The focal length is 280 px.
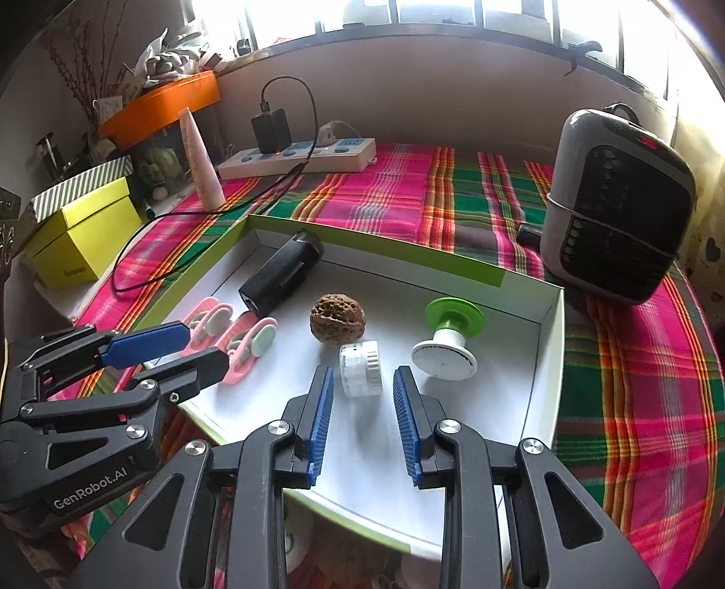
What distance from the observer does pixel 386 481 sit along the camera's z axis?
0.11 m

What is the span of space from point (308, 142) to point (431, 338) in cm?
36.2

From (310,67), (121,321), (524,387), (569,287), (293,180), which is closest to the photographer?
(524,387)

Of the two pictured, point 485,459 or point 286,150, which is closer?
point 485,459

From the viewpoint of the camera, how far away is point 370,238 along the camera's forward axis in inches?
6.88

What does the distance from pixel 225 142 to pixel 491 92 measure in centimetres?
53.7

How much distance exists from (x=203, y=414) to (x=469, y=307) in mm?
163

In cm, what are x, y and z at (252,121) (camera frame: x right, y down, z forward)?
(-15.8, -26.8, 32.4)

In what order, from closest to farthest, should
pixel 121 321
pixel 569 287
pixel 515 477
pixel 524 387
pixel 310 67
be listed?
pixel 515 477 < pixel 524 387 < pixel 569 287 < pixel 121 321 < pixel 310 67

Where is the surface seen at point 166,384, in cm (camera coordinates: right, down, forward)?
(-8.1, 3.4, 9.2)

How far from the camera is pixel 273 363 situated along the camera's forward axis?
160 mm

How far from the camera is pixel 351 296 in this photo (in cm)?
18.6

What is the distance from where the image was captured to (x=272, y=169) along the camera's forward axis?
35.6 centimetres

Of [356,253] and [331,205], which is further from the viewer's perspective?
[331,205]

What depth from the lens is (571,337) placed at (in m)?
0.14

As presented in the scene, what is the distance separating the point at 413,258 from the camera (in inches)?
6.67

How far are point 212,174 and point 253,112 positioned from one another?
26.6 cm

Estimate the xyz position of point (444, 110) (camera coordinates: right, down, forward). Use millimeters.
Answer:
(138, -317, 363)

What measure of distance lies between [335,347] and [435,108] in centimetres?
42.5

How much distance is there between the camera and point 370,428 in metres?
0.13

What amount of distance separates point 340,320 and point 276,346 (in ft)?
0.16

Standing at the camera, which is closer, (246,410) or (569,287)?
(246,410)

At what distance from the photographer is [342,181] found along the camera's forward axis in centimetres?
31.2
